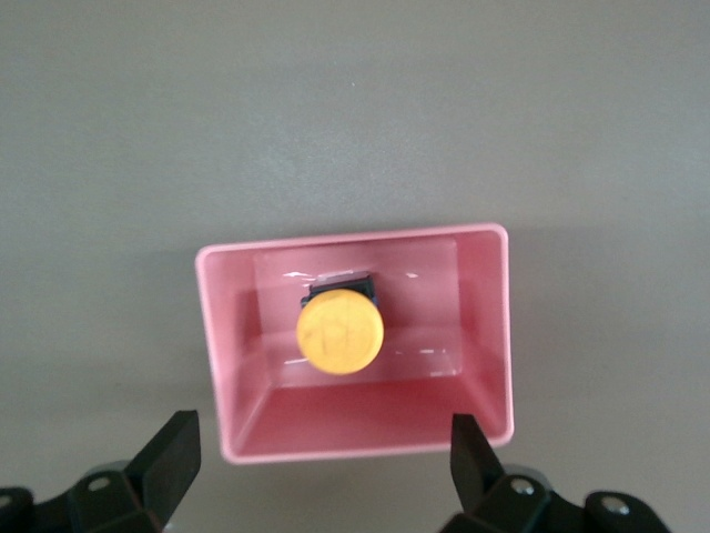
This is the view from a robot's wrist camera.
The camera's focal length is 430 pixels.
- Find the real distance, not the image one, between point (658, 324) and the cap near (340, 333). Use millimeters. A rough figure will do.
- Straight-line distance, point (658, 324) to the cap near (340, 333): 216 mm.
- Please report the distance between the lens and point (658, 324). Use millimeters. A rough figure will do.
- From the viewpoint of this photo, point (658, 324) is 271 mm away.
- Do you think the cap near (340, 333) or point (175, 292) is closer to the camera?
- Of the two, the cap near (340, 333) and point (175, 292), the one nearest the camera is the cap near (340, 333).
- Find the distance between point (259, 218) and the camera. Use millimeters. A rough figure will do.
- From the viewpoint of this photo, point (259, 218) is 262 mm away.
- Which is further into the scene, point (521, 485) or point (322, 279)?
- Between point (521, 485) and point (322, 279), the greater distance from the camera belongs to point (322, 279).
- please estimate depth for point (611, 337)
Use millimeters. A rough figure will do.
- From the lens, point (611, 337) is about 272 mm away.
